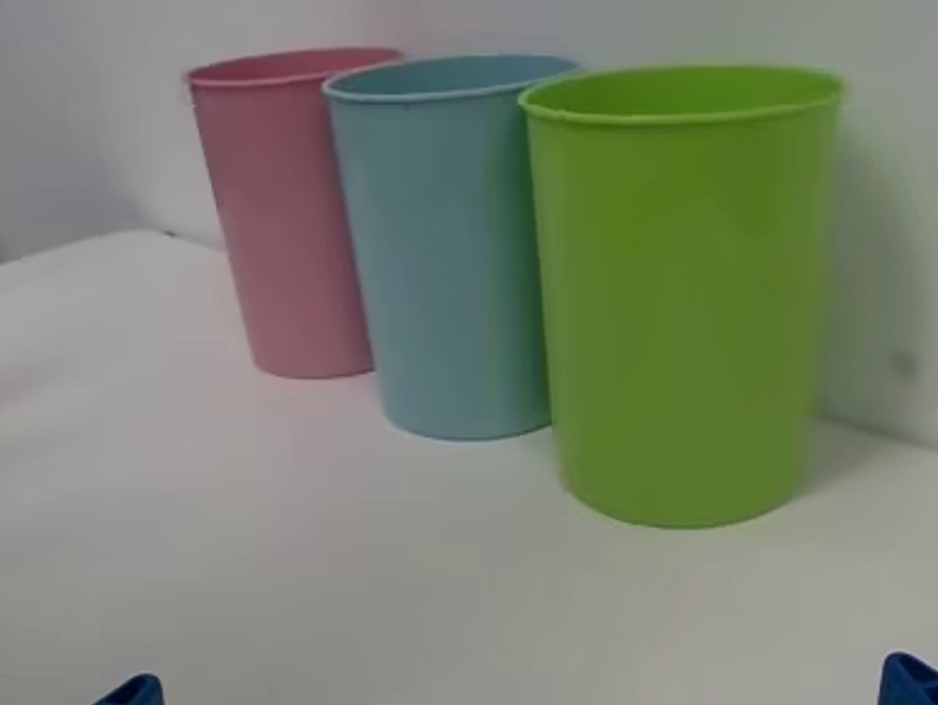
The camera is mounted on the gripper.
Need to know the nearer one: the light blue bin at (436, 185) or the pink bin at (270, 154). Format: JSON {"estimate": "light blue bin"}
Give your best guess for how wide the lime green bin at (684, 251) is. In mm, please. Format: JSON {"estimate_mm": 144}
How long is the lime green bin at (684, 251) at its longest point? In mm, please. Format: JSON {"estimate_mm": 261}
